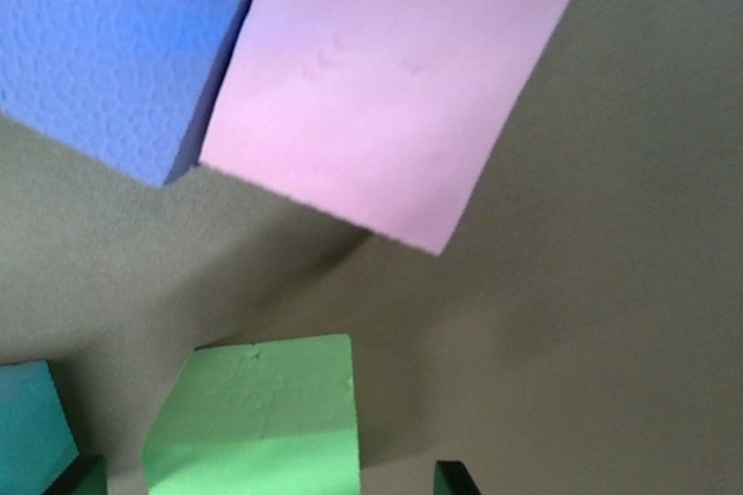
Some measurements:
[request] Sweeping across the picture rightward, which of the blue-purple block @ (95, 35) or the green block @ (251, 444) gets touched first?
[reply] the blue-purple block
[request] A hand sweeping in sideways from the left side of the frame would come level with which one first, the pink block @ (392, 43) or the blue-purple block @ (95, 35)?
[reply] the blue-purple block
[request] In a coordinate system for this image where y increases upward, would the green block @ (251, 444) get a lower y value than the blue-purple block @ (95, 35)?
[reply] yes
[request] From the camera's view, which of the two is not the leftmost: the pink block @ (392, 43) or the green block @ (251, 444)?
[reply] the pink block
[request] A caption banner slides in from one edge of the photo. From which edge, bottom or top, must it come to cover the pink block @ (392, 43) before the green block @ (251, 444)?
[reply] top
